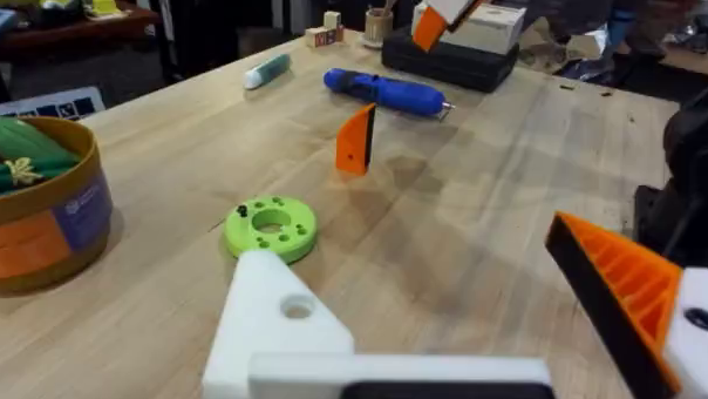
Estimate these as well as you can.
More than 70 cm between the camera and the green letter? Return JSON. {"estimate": null}
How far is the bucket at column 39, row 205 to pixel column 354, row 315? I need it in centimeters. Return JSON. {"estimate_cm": 25.2}
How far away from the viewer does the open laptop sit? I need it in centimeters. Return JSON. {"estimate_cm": null}
